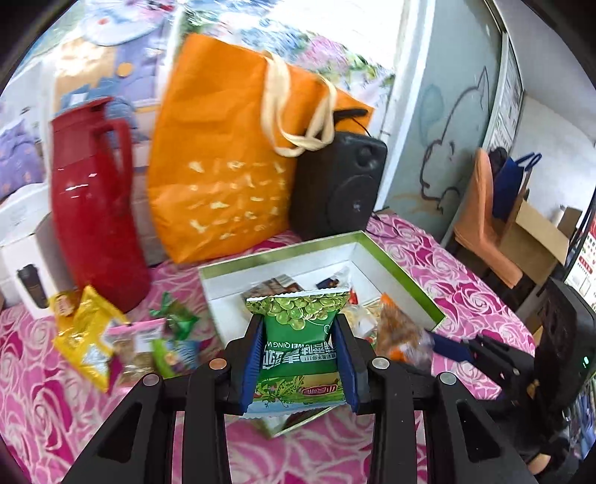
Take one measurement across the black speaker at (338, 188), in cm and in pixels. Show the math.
Actual span ≈ 15.4 cm
Edge pixels: (293, 180), (377, 196)
Span in the image = √((377 − 293)² + (196 − 180)²) = 86 px
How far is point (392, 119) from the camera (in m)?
0.461
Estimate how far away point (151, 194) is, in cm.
23.1
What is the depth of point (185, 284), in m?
0.320
